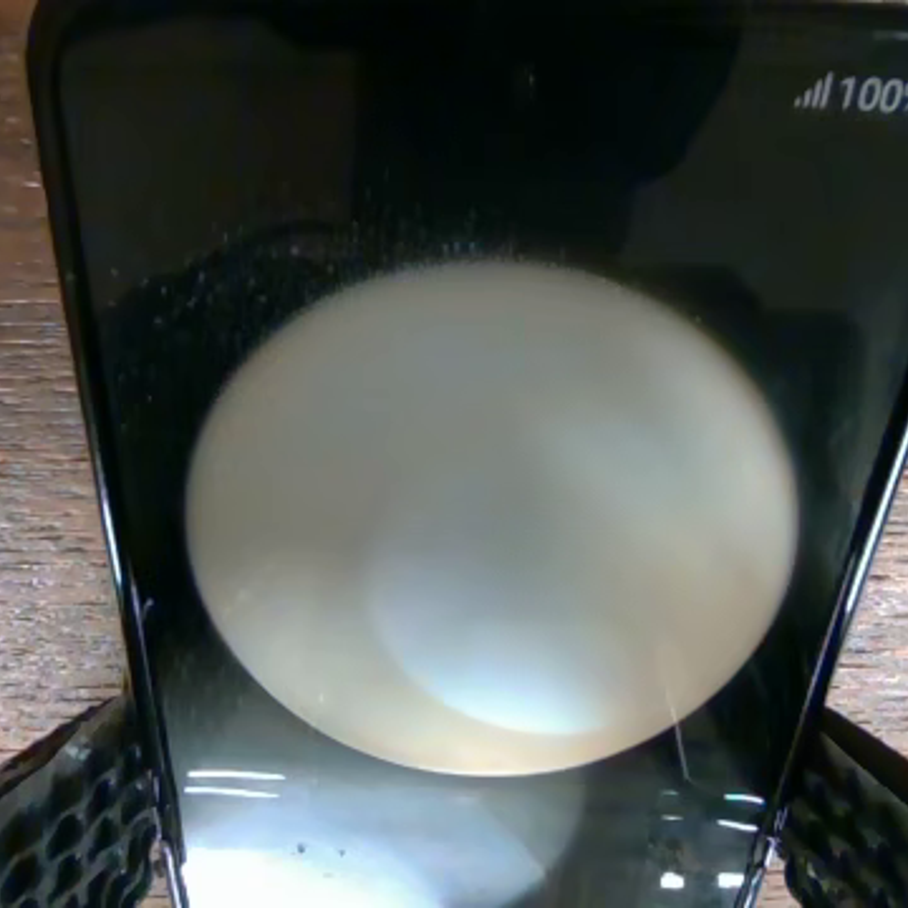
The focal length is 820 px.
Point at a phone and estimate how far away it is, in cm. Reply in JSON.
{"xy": [732, 155], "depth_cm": 6.3}
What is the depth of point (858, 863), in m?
0.082
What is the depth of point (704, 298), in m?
0.067
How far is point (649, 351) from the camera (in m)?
0.068
